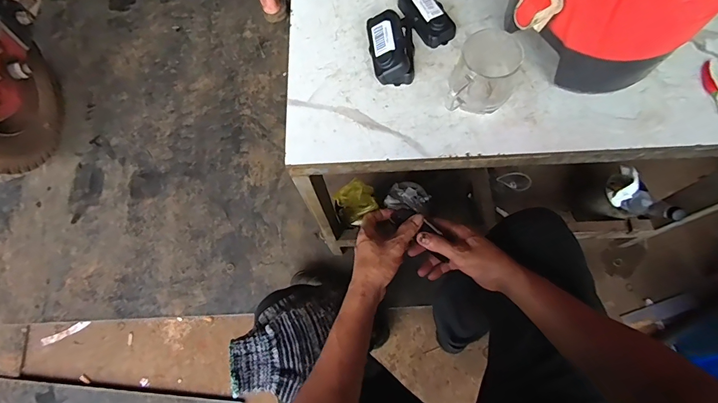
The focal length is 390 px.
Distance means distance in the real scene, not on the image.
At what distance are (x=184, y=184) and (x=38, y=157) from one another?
41.8 centimetres

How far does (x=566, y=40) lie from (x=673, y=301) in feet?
2.675

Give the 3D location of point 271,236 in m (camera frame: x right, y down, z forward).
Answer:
(-0.249, 0.099, 1.107)

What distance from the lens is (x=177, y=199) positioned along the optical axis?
1.172 metres

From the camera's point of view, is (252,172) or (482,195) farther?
(252,172)

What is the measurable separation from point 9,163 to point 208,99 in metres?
0.554

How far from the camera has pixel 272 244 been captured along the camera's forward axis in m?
1.098

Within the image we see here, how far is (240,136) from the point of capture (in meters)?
1.233

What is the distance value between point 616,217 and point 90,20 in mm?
1765

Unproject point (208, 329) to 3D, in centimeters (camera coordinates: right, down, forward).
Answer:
(-40.6, 34.4, 105.4)

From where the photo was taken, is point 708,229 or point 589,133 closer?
point 589,133

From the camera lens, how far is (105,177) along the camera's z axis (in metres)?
1.200

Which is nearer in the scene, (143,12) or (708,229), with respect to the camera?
(708,229)

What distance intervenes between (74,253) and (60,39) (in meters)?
0.805

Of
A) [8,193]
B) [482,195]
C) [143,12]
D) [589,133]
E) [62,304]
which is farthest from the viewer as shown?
[143,12]

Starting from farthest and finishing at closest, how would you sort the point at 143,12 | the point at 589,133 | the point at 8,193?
the point at 143,12
the point at 8,193
the point at 589,133

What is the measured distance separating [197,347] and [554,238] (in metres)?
0.922

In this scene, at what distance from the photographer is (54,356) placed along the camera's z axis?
1.048 meters

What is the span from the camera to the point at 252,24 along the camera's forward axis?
4.483 feet

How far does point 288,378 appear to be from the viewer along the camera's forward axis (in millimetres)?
503

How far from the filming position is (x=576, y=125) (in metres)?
0.526

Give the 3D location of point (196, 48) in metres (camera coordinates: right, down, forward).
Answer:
(-0.565, -0.530, 1.355)

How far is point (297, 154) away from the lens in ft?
1.775
